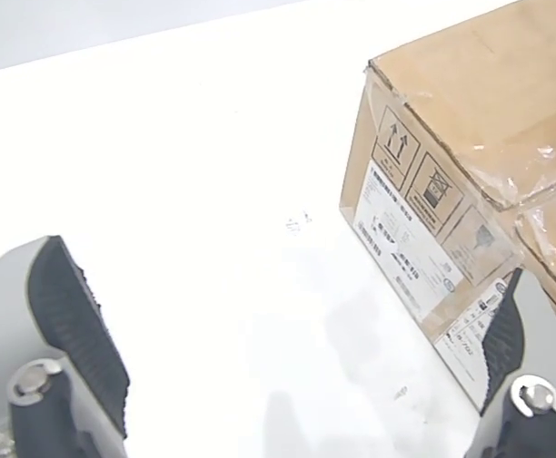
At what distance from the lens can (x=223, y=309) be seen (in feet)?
1.152

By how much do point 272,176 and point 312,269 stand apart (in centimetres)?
10.2

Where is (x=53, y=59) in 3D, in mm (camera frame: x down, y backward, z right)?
(-186, -485, -246)

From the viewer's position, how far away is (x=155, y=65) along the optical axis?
0.482 m

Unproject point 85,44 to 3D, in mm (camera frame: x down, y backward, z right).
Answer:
(-575, -1385, -600)

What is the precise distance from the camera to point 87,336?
0.102m

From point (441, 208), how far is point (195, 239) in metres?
0.213

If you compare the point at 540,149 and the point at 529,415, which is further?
the point at 540,149

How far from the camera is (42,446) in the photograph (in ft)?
0.225

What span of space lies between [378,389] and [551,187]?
19.1cm

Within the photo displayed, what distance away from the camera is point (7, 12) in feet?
4.803

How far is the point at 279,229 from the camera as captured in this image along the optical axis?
0.388 m

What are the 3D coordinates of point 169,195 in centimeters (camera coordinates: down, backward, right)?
(-3.1, -40.3, -9.9)

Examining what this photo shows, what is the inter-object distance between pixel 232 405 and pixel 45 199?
0.251m

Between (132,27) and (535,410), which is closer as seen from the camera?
(535,410)

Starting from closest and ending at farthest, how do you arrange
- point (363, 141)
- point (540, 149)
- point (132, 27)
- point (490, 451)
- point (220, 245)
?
point (490, 451) < point (540, 149) < point (363, 141) < point (220, 245) < point (132, 27)

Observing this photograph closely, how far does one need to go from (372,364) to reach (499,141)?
19.0 cm

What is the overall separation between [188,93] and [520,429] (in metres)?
0.448

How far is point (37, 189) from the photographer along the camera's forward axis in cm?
40.5

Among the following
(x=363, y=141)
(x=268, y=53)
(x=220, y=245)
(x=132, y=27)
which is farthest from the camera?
(x=132, y=27)

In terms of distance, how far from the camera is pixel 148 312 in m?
0.350

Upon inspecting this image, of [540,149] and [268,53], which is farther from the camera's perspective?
[268,53]

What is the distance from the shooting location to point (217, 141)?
434 mm
